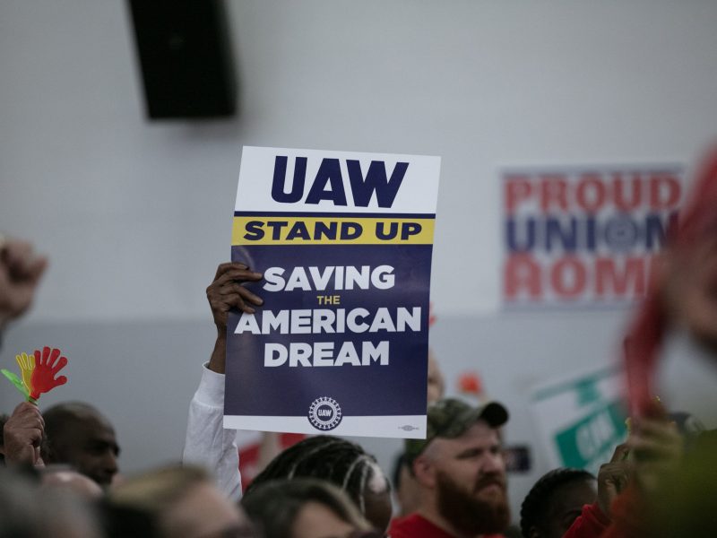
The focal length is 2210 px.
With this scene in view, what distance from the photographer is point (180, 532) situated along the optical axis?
2303mm

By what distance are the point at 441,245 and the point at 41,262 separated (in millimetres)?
8336

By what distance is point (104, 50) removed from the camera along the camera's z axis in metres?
11.1

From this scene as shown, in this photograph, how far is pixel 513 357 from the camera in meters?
10.4

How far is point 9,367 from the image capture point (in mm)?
10031

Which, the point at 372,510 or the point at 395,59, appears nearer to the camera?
the point at 372,510

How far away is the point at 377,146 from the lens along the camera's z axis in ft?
35.2

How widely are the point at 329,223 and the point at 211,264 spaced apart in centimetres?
661

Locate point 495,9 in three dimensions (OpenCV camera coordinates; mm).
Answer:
(672, -1276, 10883)

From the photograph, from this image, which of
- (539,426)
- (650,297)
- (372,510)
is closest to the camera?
(650,297)

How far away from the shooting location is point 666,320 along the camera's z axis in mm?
1568

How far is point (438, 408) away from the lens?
18.7 ft

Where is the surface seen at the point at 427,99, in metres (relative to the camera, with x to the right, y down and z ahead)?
(0.33, -0.82, 10.79)

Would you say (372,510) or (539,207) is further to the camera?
(539,207)

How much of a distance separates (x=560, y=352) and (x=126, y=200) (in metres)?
2.28

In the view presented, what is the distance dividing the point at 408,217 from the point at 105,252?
22.4 ft

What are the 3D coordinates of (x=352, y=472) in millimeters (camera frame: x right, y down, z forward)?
(-10, 350, 3801)

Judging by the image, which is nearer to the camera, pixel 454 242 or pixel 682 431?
pixel 682 431

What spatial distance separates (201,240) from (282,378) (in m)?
6.77

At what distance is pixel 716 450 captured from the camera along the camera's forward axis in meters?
1.74

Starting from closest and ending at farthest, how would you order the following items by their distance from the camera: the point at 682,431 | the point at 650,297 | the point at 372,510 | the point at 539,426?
the point at 650,297 < the point at 682,431 < the point at 372,510 < the point at 539,426

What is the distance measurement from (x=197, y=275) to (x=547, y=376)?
1785 millimetres

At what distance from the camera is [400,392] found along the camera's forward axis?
13.3 ft
